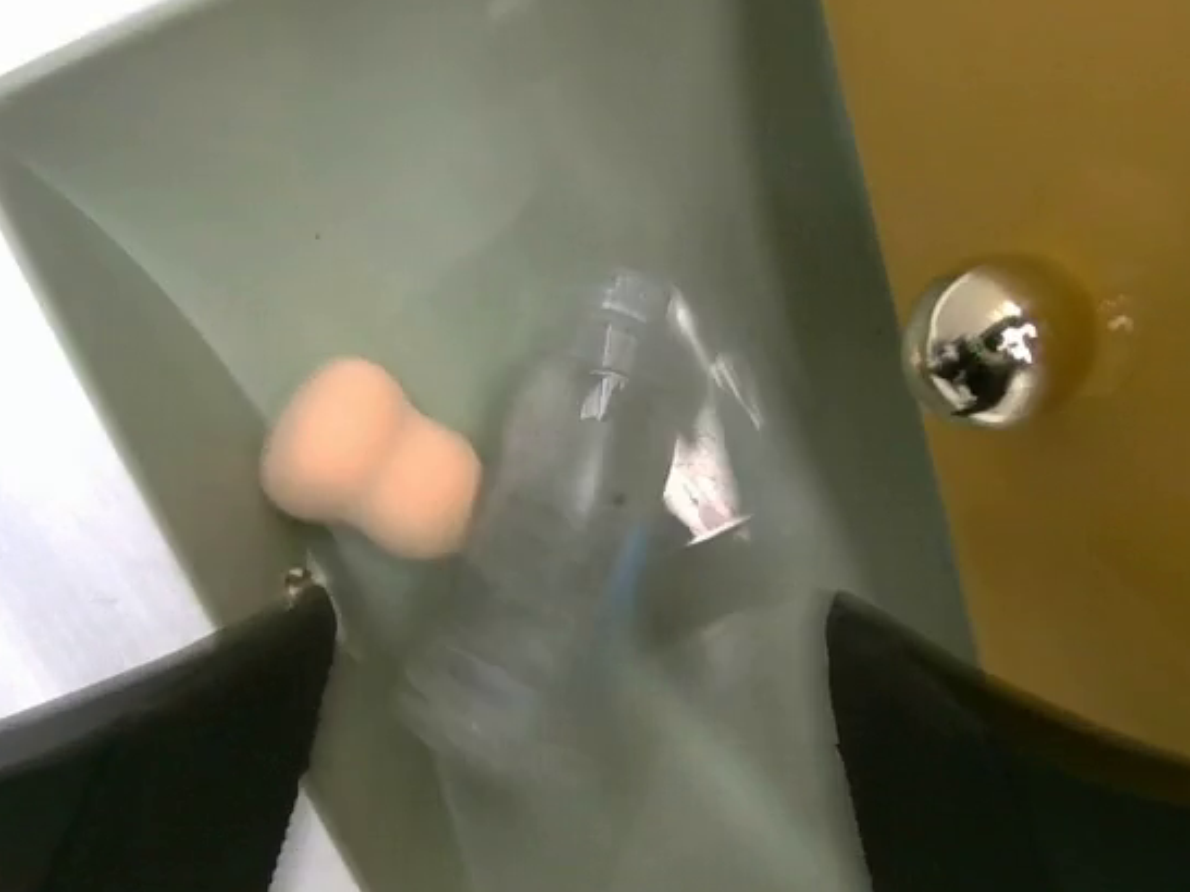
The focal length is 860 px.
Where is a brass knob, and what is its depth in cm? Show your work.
Location: (995, 331)
Edge pixels: (908, 325), (1082, 356)
Span in the image = sqrt((1082 - 908)^2 + (356 - 325)^2) = 177 px
Actual span: about 2.2 cm
Distance = focal length * actual span / span in the image = 860 * 2.2 / 177 = 10.7 cm
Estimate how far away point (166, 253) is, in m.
0.180
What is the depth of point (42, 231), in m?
0.151
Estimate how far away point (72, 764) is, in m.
0.078
